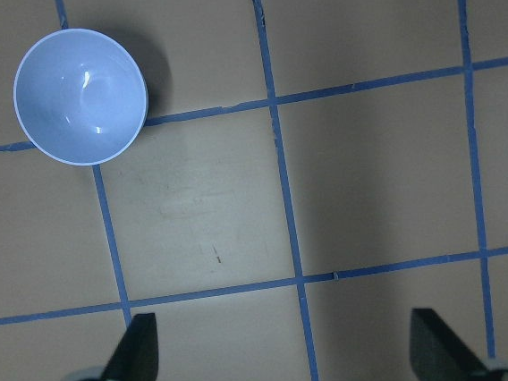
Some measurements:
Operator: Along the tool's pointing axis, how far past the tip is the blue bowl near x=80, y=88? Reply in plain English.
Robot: Along where the gripper points, the separation between its tips and the blue bowl is 0.368 m.
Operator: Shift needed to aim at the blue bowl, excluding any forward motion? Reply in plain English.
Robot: The horizontal and vertical correction to target the blue bowl is 0.224 m to the left and 0.119 m up.
